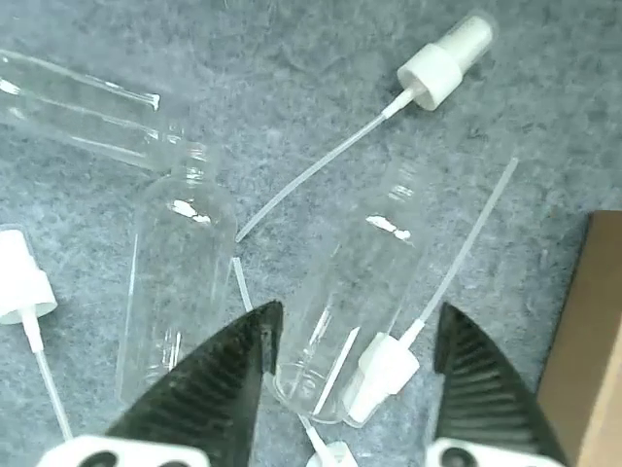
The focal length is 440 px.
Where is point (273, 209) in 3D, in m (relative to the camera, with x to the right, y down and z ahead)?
(-0.023, -0.012, 0.207)

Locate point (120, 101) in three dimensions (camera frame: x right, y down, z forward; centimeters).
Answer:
(-9.4, -6.1, 20.4)

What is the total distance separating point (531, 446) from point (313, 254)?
14.0 centimetres

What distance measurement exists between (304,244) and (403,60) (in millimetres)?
96

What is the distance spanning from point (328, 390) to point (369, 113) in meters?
0.13

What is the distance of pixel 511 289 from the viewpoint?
20.8cm

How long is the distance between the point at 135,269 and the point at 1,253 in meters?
0.06

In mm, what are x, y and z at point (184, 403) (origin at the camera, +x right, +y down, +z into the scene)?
(-27, 33, 86)

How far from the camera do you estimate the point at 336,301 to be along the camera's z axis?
211mm

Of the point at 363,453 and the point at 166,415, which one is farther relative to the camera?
the point at 363,453

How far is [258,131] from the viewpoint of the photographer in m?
0.20

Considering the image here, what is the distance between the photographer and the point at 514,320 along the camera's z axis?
210mm

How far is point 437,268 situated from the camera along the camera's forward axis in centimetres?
20.8

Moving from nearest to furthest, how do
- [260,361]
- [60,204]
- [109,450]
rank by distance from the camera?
[109,450], [260,361], [60,204]

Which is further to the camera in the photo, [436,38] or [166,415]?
[436,38]

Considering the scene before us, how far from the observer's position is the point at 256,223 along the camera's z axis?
204mm

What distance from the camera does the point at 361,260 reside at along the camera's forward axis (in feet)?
0.68

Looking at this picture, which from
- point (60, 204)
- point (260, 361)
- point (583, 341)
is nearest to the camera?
point (260, 361)

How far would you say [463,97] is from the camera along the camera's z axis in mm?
202

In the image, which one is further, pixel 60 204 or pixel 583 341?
pixel 60 204

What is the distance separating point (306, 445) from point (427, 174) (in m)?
0.14

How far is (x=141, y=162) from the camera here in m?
0.21

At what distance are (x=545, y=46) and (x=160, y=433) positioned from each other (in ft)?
0.70
